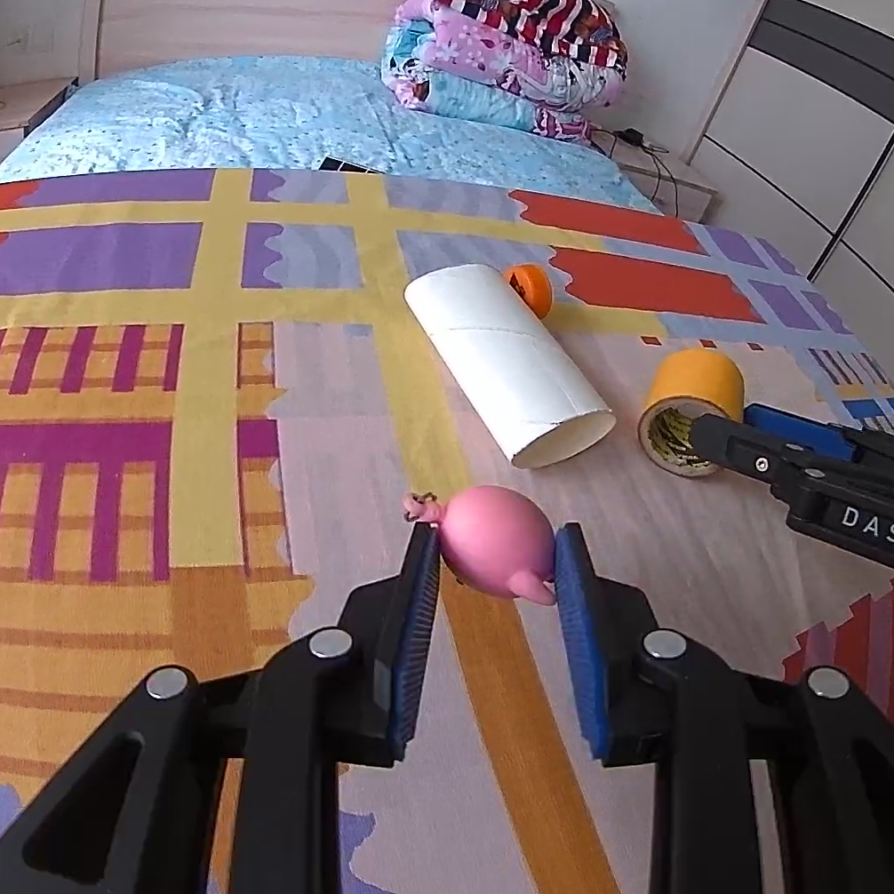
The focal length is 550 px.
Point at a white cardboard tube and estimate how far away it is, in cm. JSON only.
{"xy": [517, 378], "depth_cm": 21.1}
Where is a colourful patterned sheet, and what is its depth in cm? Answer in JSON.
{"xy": [123, 426], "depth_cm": 17.1}
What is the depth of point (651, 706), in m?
0.068
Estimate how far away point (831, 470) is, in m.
0.150
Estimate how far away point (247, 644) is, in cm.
14.1
